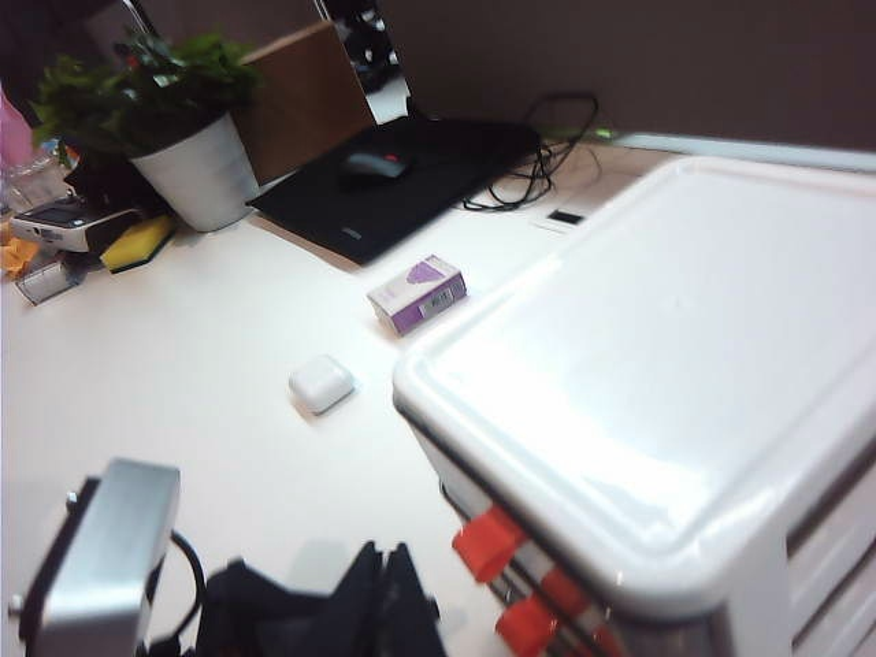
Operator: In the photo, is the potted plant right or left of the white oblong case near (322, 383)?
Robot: Left.
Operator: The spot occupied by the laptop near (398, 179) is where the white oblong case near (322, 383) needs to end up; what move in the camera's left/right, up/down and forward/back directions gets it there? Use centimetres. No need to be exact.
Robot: 4 centimeters to the right, 22 centimeters up, 27 centimeters forward.
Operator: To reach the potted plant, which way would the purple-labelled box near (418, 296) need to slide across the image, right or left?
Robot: Left.
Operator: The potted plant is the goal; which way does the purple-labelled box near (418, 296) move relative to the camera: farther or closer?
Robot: Farther.
